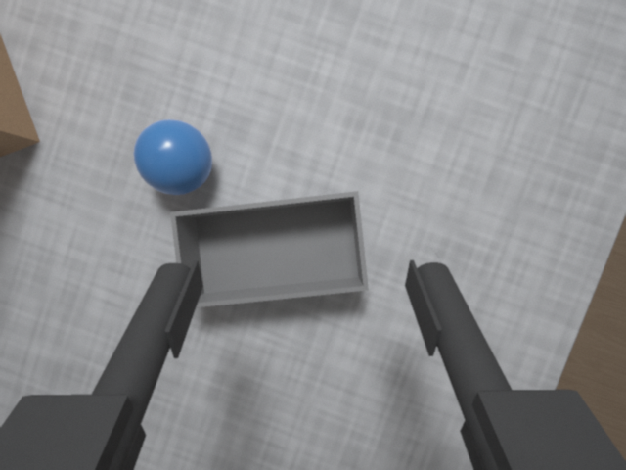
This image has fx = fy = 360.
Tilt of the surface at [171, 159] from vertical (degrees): 68
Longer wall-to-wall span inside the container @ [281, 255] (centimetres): 10.0
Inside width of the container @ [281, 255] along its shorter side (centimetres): 4.9
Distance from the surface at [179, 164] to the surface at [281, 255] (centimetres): 8.1
